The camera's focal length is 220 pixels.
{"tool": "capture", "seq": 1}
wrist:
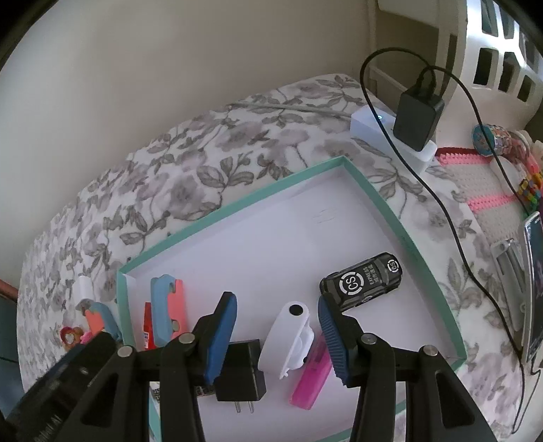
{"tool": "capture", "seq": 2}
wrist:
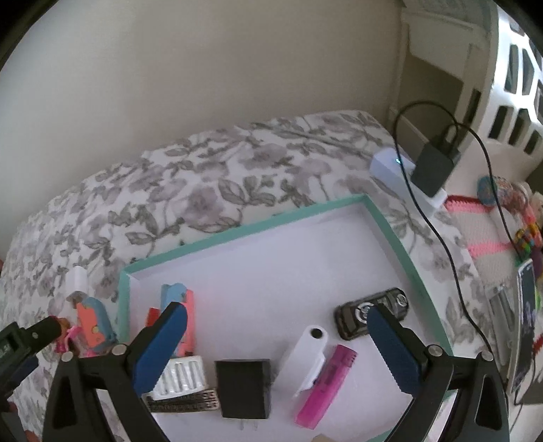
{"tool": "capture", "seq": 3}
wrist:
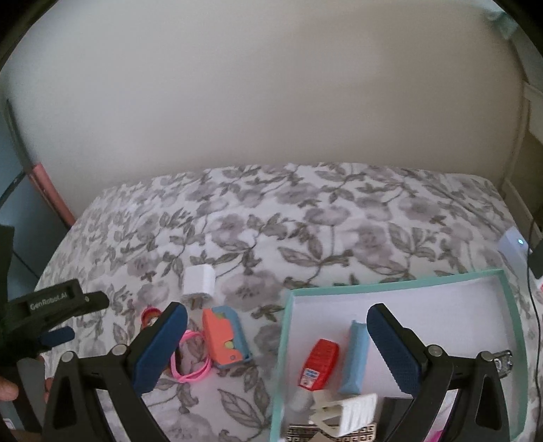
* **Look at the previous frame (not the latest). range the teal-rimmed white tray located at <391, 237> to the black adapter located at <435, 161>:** 10.5 cm
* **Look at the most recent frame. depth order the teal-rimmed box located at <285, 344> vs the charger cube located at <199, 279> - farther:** the charger cube
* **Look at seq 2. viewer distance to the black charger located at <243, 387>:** 12.5 cm
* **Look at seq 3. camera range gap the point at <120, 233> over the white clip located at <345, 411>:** 32.0 cm
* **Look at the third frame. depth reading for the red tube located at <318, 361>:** 16.1 cm
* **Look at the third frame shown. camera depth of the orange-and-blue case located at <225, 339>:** 19.5 cm
